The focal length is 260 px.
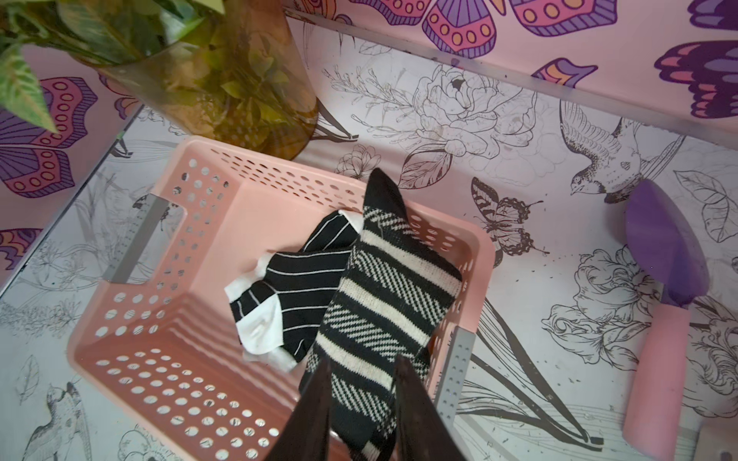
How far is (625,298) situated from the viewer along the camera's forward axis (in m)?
0.224

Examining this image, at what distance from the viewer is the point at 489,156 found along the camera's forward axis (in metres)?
0.280

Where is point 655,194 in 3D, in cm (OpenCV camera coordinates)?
(26.6, -2.6, 23.4)

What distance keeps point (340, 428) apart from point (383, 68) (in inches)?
14.44

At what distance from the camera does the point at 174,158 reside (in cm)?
24.8

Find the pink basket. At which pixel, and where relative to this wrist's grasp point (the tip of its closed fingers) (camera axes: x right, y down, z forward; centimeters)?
(191, 255), offset (-18.9, -2.0, 19.2)

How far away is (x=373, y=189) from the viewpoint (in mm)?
181

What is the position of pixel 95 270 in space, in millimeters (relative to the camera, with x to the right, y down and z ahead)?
(-343, 54, 333)

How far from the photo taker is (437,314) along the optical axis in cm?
18.1

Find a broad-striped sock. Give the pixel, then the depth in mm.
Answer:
(383, 296), 199 mm

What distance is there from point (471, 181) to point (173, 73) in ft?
0.894

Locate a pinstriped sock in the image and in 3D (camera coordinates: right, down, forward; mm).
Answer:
(295, 287), at (-66, 57, 257)

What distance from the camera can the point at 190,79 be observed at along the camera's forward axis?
0.192 meters

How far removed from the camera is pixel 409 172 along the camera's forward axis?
11.45 inches

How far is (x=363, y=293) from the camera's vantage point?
201mm

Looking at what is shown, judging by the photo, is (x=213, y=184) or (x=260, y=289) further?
(x=213, y=184)

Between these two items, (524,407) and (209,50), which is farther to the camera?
(524,407)

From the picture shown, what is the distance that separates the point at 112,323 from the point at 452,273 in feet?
0.973

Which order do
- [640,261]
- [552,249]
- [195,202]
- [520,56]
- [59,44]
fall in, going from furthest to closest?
1. [520,56]
2. [195,202]
3. [552,249]
4. [640,261]
5. [59,44]

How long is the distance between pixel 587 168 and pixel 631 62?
0.353 feet
